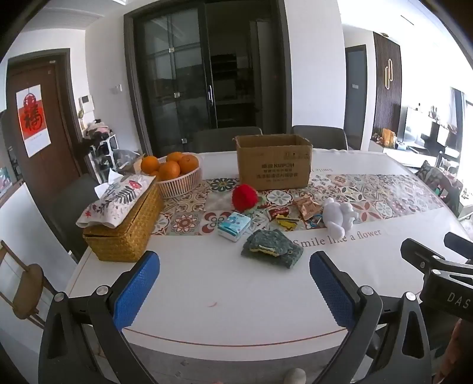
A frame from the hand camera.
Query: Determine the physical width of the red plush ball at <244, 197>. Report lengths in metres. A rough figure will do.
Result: about 0.07 metres
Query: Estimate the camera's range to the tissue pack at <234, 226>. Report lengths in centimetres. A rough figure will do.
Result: about 43 centimetres
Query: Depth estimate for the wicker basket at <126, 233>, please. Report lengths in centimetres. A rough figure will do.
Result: about 34 centimetres
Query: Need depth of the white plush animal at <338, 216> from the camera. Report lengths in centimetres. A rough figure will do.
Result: about 40 centimetres
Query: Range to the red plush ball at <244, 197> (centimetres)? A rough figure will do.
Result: about 48 centimetres
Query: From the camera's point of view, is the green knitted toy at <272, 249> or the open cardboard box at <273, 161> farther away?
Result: the open cardboard box
